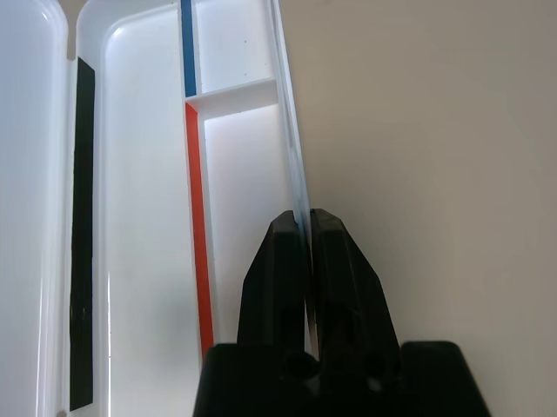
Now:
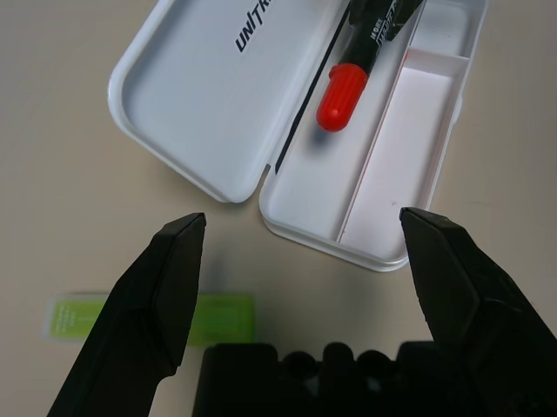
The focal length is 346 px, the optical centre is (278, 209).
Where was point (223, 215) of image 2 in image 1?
out of view
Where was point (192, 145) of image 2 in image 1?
out of view
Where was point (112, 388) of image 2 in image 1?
on the gripper
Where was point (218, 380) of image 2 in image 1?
on the gripper
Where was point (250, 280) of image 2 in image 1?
out of view
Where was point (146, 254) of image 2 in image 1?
on the gripper
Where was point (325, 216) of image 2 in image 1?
out of view
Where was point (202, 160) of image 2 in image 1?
out of view
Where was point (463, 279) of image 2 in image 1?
on the gripper
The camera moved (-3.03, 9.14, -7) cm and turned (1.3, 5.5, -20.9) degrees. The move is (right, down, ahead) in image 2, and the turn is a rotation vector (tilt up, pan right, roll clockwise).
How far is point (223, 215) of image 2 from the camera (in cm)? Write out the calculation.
In image 1: out of view, so can't triangulate
Estimated depth ≈ 19.7 cm
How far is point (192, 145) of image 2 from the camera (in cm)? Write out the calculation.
In image 1: out of view, so can't triangulate
Estimated depth ≈ 15.9 cm
